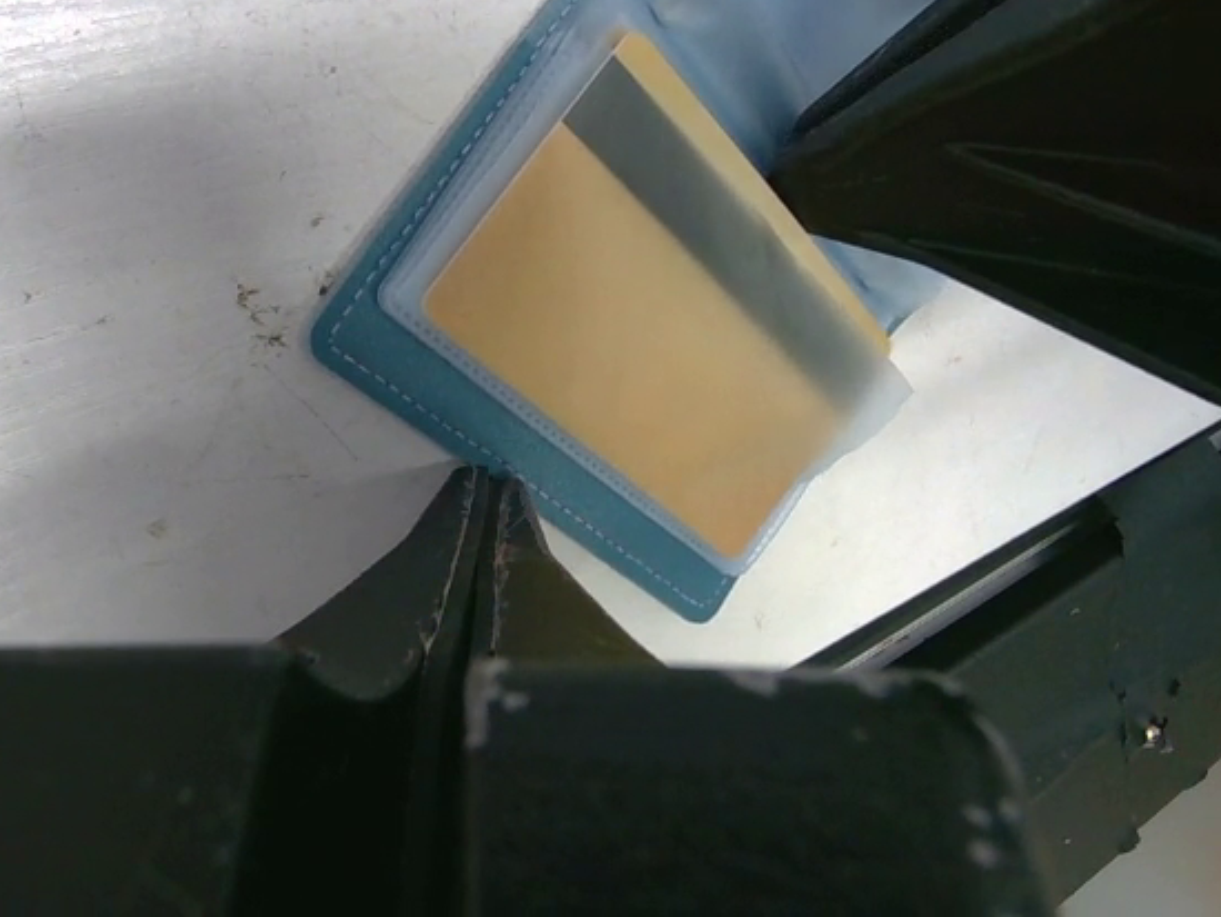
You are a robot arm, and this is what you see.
Does a 0.1 metres opening suffice to grasp the gold credit card seen at (x=638, y=285) across its width?
a. Yes
b. No
Answer: a. Yes
Estimate the camera's range to the gold credit card seen at (x=638, y=285).
a. 0.075 metres
b. 0.148 metres
c. 0.019 metres
d. 0.038 metres
Answer: b. 0.148 metres
